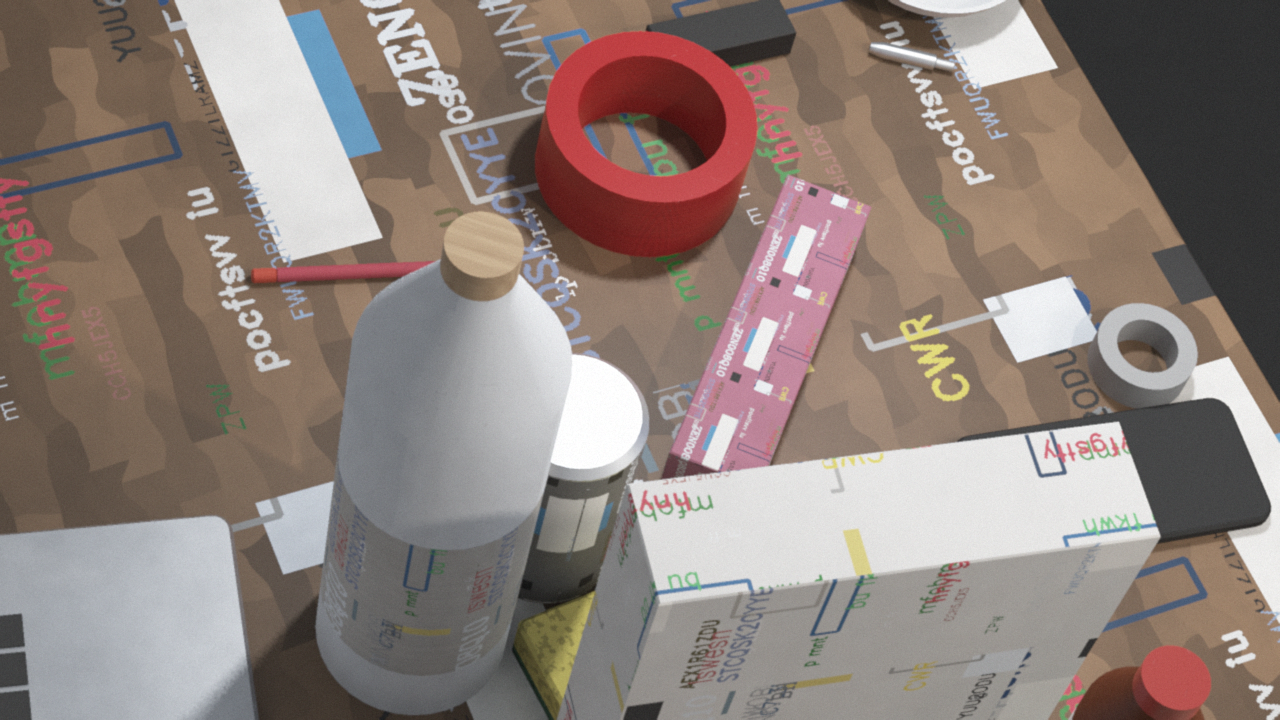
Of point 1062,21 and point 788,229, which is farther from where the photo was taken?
point 1062,21

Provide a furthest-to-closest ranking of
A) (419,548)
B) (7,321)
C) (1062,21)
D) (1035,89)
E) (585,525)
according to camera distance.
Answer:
(1062,21) > (1035,89) > (7,321) > (585,525) > (419,548)

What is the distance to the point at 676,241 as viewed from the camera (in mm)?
1469

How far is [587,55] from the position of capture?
4.850 feet

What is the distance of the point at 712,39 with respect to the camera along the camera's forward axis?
60.41 inches

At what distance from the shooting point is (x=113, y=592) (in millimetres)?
1315

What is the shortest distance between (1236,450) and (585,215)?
0.35 meters

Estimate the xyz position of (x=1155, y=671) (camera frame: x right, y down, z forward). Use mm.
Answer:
(215, 130, 1214)

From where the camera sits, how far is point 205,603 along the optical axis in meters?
1.32

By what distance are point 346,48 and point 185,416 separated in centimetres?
24.0

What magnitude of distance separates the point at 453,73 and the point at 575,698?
45.0 cm

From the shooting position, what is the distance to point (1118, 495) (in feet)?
3.56

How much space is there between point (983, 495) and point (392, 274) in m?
0.45

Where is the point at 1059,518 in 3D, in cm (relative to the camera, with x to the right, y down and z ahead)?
(15.5, 5.9, 107.7)

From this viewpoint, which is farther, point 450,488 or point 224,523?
point 224,523

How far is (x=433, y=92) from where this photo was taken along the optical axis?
1.51 metres

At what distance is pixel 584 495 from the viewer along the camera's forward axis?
1272mm
